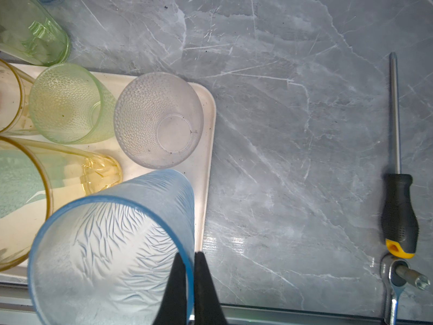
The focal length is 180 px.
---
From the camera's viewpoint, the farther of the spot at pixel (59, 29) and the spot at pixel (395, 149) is the spot at pixel (395, 149).
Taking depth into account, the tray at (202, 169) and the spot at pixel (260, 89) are 5.1 in apart.
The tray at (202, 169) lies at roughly 9.8 in from the camera.
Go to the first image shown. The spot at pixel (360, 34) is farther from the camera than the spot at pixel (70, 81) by 4.3 in.
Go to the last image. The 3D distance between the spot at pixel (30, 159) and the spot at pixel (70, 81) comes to 3.8 in.
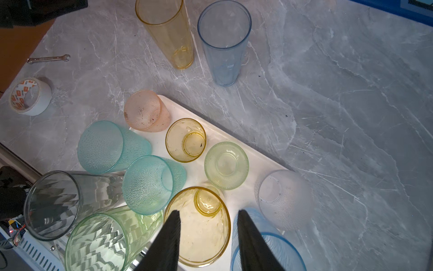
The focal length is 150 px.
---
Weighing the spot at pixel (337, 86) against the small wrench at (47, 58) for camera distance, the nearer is the spot at pixel (337, 86).
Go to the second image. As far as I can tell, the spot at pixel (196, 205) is 8.2 in from the camera.
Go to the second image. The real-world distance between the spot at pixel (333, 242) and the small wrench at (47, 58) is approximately 31.7 in.
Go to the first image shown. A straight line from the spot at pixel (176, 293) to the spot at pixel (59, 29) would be 12.4 in long.
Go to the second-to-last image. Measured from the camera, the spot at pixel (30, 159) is 3.9 in away.
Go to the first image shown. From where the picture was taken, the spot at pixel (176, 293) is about 2.6 in away.
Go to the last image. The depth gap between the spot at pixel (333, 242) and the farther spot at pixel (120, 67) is 4.7 in.
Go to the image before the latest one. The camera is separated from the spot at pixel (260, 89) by 10.2 in.
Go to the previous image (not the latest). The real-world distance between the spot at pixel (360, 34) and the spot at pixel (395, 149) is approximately 5.9 in.
